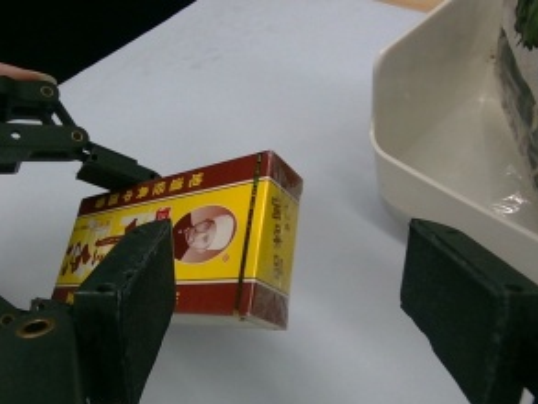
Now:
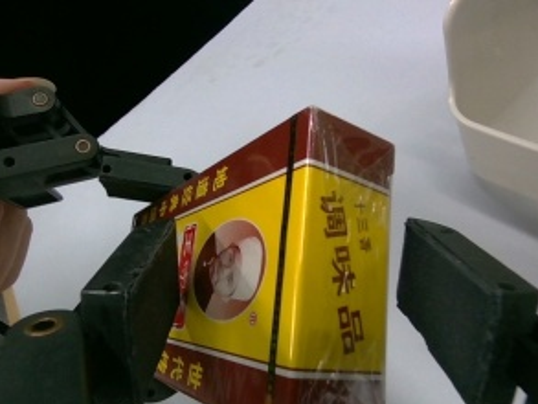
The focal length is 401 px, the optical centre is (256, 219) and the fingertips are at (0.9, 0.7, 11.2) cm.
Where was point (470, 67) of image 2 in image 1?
[389, 107]
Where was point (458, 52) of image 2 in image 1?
[380, 92]
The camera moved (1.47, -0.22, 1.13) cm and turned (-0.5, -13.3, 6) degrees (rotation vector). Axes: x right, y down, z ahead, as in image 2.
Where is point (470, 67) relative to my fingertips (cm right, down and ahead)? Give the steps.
In image 1: (389, 107)
Lens distortion: small, but the parallax is too slight for a reliable depth
Depth by eye ≈ 19.5 cm
Right of the camera ≈ 10.6 cm
Down from the camera ≈ -7.5 cm
From the fingertips = (right, down, depth) - fingertips = (10.6, -7.5, 19.5) - (0.9, 0.7, 11.2) = (9.7, -8.2, 8.3) cm
Is that point where the fingertips would close? no
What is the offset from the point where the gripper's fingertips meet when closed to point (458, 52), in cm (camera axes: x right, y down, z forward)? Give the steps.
In image 1: (380, 92)
Lens distortion: small
Without the rotation = (380, 92) rotated by (0.5, 13.3, -6) degrees = (476, 56)
Disparity in x = 476 - 458 = 18 px
Pixels from centre = 476 - 256 = 220 px
Depth = (focal length · move right - pixels from centre · move ahead) / disparity = (401 · 1.47 - 220 · 1.13) / 18 = (589.47 - 248.6) / 18 = 340.87 / 18 = 18.9 cm
Right of the camera ≈ 9.6 cm
Down from the camera ≈ -8.0 cm
From the fingertips = (right, down, depth) - fingertips = (9.6, -8.0, 18.9) - (0.9, 0.7, 11.2) = (8.7, -8.7, 7.7) cm
Is that point where the fingertips would close? no
